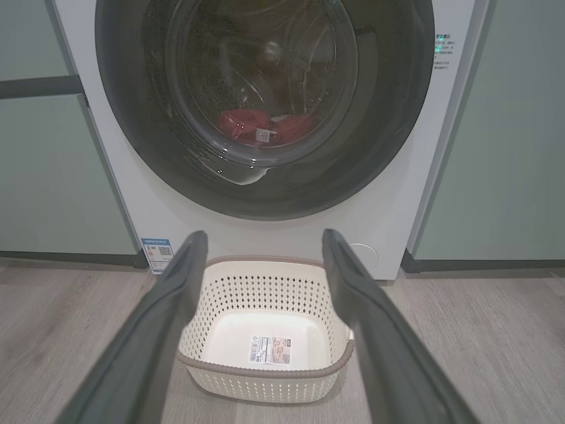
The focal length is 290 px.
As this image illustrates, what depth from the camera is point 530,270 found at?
787 millimetres

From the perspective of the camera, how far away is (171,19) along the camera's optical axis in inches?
17.27

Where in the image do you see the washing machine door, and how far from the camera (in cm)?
(262, 99), 59.6 cm

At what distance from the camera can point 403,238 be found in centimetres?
64.3

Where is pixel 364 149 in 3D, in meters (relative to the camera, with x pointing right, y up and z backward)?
(0.136, 0.105, -0.493)

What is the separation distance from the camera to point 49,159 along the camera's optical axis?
58.3 cm

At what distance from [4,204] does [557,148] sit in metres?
1.18

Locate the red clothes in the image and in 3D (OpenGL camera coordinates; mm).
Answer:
[242,123], at (-83, 182, -605)

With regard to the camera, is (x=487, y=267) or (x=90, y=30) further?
(x=487, y=267)

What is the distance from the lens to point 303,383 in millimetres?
432

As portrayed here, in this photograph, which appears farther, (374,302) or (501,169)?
(501,169)

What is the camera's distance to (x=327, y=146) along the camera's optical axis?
20.45 inches

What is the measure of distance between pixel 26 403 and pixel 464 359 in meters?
0.87

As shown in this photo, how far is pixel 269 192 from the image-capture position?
1.805ft

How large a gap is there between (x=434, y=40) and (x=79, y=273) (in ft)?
3.21

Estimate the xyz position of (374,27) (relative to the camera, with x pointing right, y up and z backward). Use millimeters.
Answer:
(127, 255, -408)

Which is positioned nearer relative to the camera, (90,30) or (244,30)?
(90,30)

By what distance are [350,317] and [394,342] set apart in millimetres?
18

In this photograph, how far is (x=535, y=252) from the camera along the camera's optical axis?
0.68 metres
